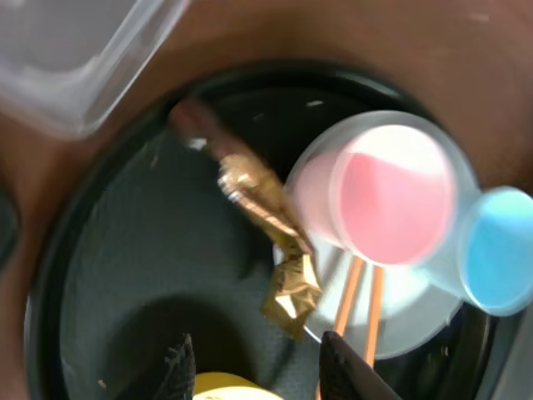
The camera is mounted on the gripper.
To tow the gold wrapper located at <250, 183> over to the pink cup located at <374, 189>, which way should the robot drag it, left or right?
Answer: Right.
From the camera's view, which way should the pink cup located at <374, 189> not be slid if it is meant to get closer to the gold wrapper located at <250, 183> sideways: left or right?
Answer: Right.
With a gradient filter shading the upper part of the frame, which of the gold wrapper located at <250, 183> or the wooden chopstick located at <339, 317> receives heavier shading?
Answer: The gold wrapper.
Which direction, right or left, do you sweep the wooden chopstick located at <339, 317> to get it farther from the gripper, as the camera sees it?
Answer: Right.
